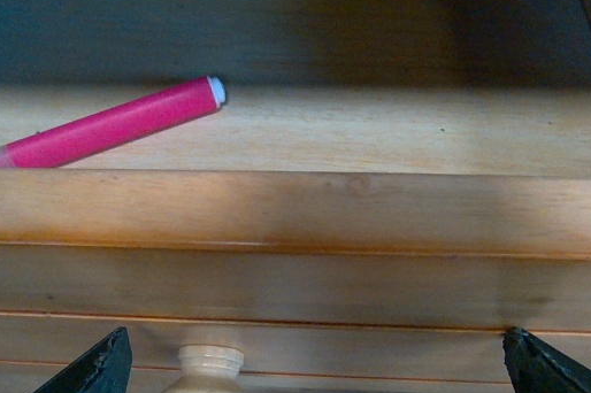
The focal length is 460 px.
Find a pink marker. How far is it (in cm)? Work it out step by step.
Position in the image: (100, 128)
Opposite edges: (84, 118), (96, 153)
Apparent size = sqrt((96 - 84)^2 + (153 - 118)^2) = 37 px
True size ≈ 1.4 cm
Distance from the camera = focal length * true size / apparent size = 460 * 1.4 / 37 = 17.4 cm
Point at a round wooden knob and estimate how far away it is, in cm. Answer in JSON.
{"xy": [205, 384], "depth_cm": 10.5}
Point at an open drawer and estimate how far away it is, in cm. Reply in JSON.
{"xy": [271, 214], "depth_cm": 7.1}
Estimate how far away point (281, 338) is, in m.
0.108
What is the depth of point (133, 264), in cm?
8.1
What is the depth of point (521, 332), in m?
0.087
